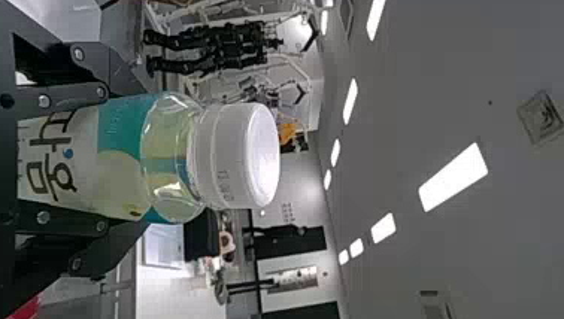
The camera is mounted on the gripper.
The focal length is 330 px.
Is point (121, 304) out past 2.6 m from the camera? no
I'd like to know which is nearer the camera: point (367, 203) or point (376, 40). point (376, 40)
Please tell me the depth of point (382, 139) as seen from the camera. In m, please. 4.47 m
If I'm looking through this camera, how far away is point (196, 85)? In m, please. 4.53 m
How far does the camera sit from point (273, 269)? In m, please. 8.05 m
